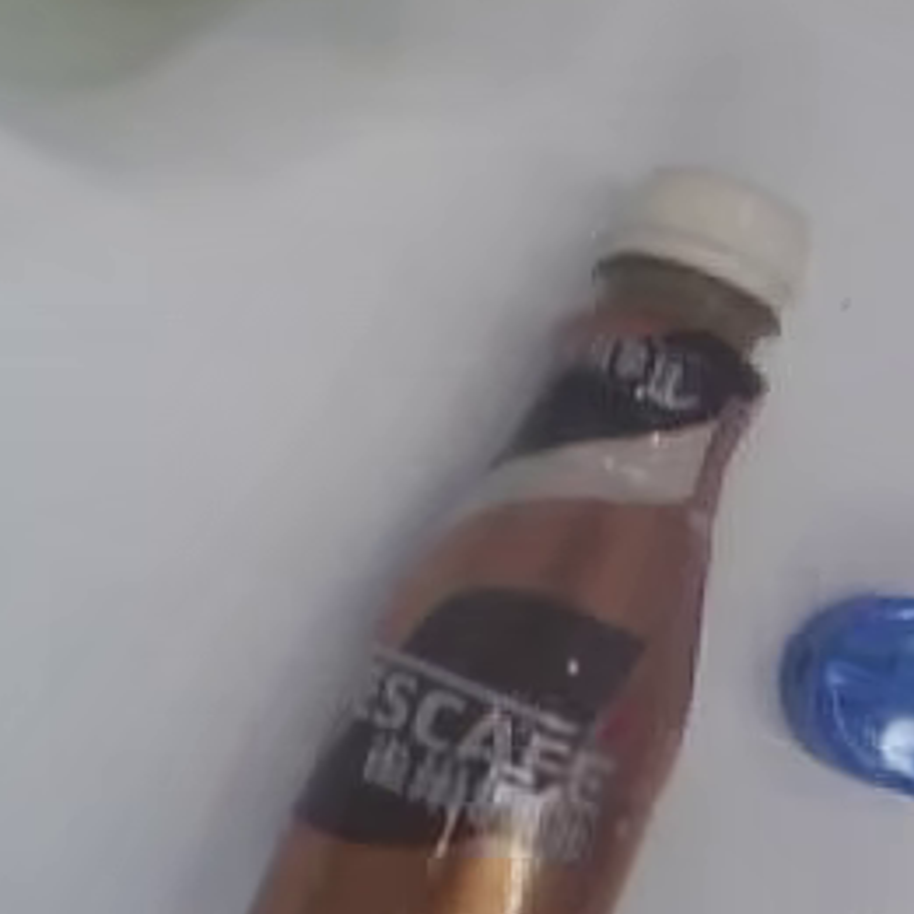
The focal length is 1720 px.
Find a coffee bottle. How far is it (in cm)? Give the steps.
Position in the image: (502, 765)
Endpoints: (398, 575), (691, 700)
Size in the image = √((691 − 398)² + (700 − 575)²) = 319 px
Actual size ≈ 5.3 cm
Distance from the camera = focal length × actual size ÷ size in the image = 1720 × 5.3 ÷ 319 = 28.6 cm
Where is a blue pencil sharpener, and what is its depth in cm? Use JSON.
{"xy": [905, 695], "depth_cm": 31.5}
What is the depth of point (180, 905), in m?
0.323
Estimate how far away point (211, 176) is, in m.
0.314
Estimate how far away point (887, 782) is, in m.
0.317
